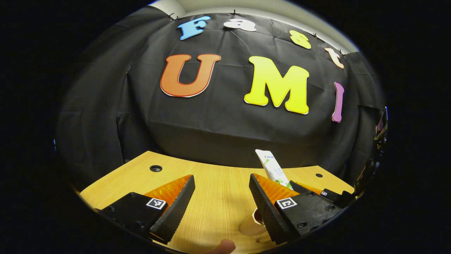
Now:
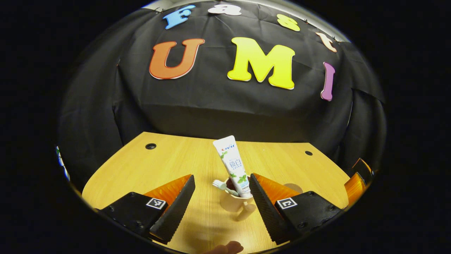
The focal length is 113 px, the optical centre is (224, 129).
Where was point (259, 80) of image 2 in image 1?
[276, 105]
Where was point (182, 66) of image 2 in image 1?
[196, 84]
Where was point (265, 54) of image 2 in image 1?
[282, 76]
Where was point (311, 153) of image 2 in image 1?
[321, 175]
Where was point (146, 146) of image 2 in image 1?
[151, 168]
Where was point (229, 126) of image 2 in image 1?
[242, 154]
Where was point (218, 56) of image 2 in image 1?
[235, 76]
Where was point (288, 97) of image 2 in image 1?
[303, 122]
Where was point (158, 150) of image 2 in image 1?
[164, 173]
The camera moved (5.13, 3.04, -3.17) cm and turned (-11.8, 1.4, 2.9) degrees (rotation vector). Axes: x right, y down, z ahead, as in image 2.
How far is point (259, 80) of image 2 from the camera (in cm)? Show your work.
In image 1: (276, 105)
Lens distortion: too large to triangulate
Estimated depth ≈ 47.0 cm
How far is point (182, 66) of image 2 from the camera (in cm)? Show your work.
In image 1: (196, 84)
Lens distortion: too large to triangulate
Estimated depth ≈ 44.1 cm
